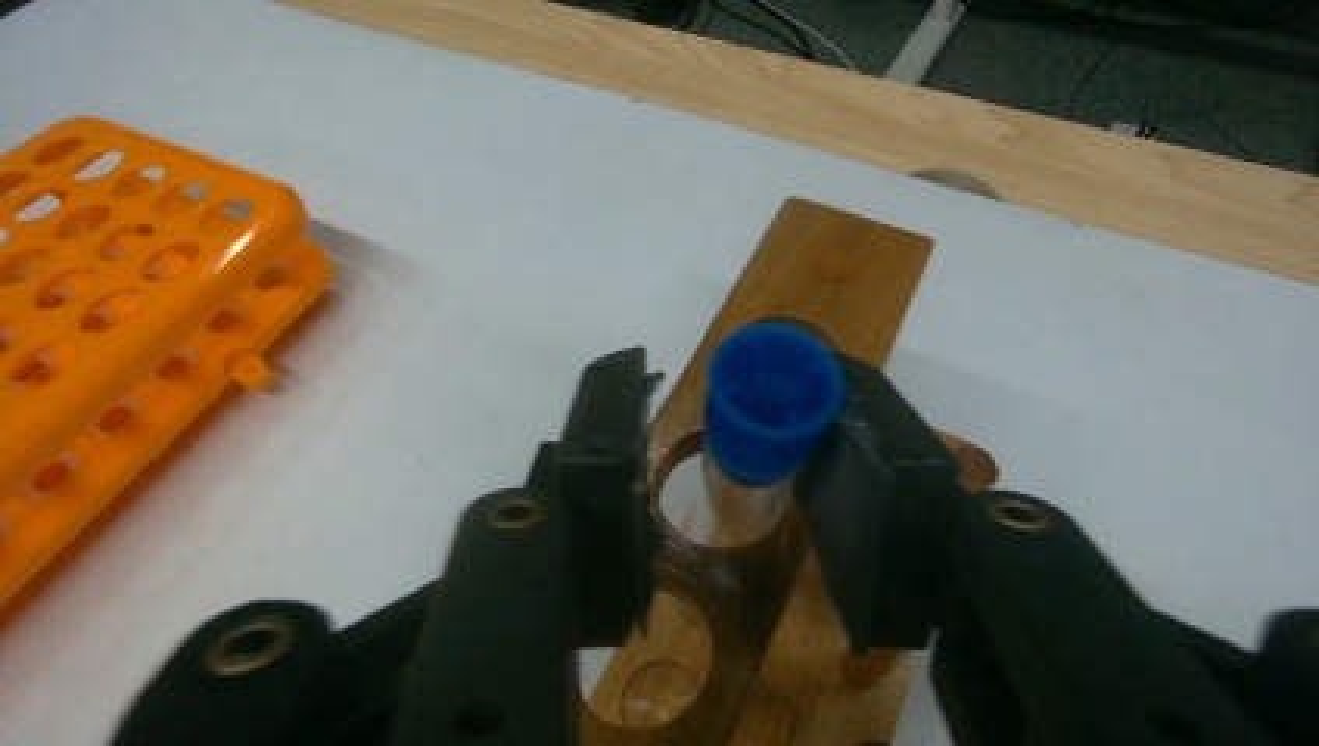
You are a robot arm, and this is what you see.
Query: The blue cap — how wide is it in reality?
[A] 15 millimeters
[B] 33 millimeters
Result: A
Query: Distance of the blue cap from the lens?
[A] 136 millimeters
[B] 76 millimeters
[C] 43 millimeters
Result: B
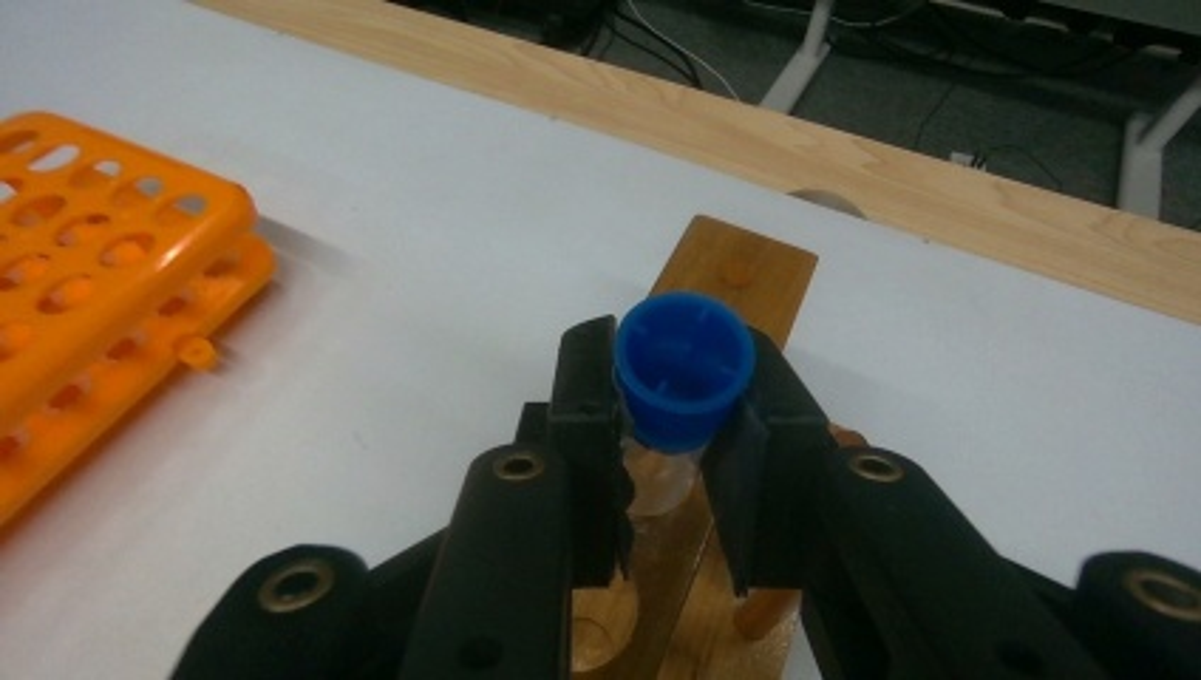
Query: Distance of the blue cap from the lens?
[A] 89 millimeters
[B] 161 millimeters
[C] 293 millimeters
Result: A
